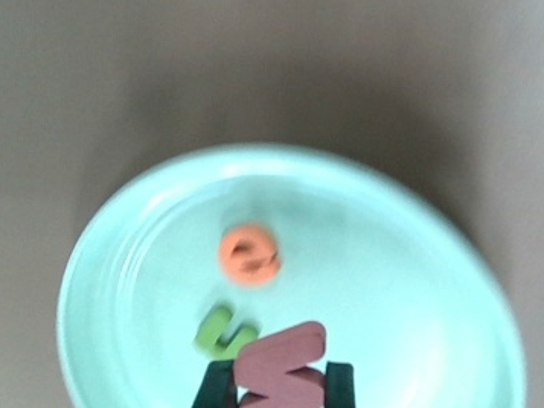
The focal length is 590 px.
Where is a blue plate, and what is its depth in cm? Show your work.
Position in the image: (404, 296)
Opposite edges: (60, 298), (506, 305)
Apparent size = √((506 − 60)² + (305 − 298)²) = 446 px
Actual size ≈ 18.5 cm
Depth = focal length × actual size / apparent size = 590 × 18.5 / 446 = 24.5 cm
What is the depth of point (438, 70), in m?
0.223
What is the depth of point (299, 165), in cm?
21.8
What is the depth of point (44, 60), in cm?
25.2
